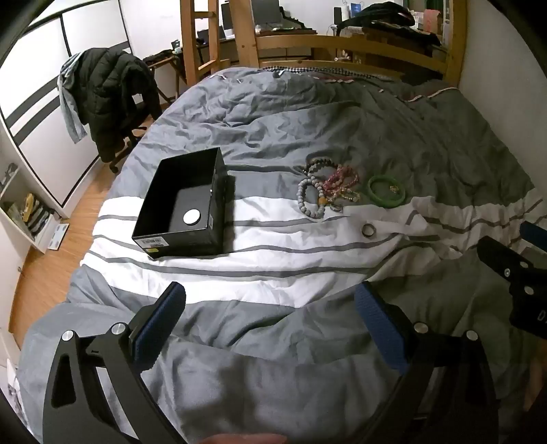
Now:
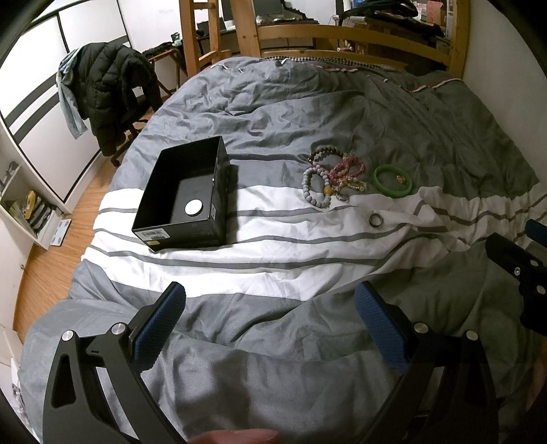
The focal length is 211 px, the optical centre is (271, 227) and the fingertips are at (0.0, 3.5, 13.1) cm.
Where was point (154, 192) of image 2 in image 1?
[153, 201]
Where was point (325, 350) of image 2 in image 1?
[318, 354]
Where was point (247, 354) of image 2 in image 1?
[243, 356]
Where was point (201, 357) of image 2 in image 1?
[198, 358]
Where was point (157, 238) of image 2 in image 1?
[156, 246]
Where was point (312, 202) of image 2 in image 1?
[307, 213]
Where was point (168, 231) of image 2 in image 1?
[166, 239]
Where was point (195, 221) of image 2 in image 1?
[193, 230]
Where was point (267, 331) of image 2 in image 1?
[262, 336]
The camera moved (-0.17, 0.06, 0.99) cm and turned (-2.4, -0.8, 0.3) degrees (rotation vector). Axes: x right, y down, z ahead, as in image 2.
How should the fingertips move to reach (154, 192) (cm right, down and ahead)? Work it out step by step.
Match in image 1: (153, 201)
Lens distortion: too large to triangulate
Estimated depth ~ 29.6 cm
Right of the camera ~ -18.5 cm
Down from the camera ~ -5.5 cm
From the fingertips = (right, down, depth) - fingertips = (-18.5, -5.5, 29.6) - (0.0, 3.5, 13.1) = (-18.5, -9.0, 16.5) cm
Would closing now pinch that exact spot? no
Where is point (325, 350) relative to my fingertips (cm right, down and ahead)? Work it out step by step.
Match in image 1: (318, 354)
Lens distortion: too large to triangulate
Estimated depth ~ 16.3 cm
Right of the camera ~ 4.9 cm
Down from the camera ~ 11.1 cm
From the fingertips = (right, down, depth) - fingertips = (4.9, 11.1, 16.3) - (0.0, 3.5, 13.1) = (4.9, 7.6, 3.2) cm
Would closing now pinch that exact spot? no
